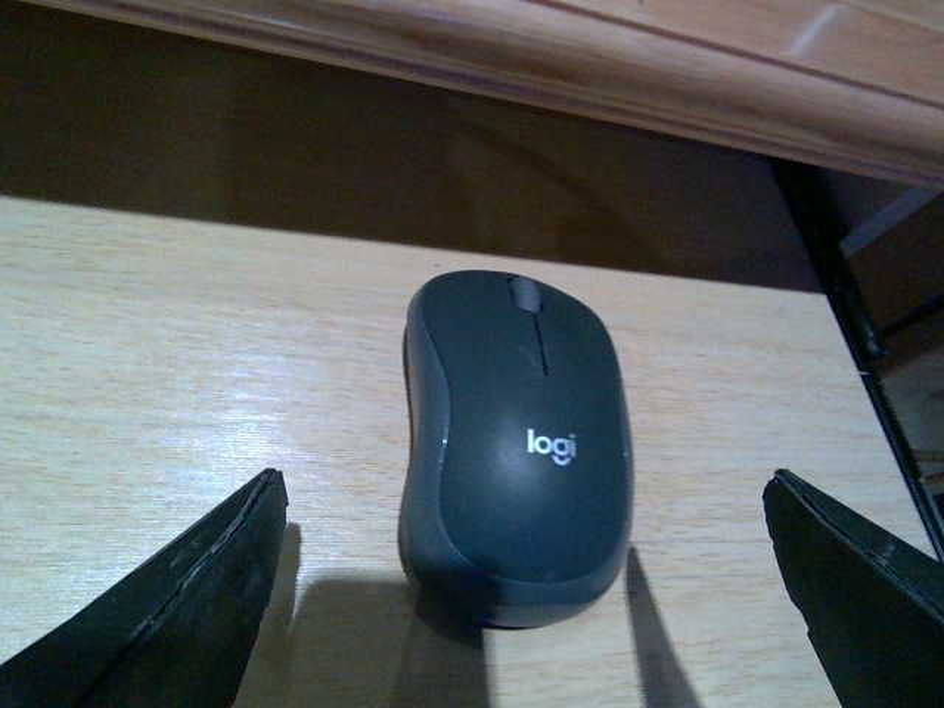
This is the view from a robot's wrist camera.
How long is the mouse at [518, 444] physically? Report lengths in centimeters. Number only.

8.1

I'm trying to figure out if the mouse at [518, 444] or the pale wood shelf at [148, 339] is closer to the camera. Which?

mouse

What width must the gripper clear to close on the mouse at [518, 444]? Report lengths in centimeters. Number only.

5.0

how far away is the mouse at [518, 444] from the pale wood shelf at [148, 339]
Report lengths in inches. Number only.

3.7

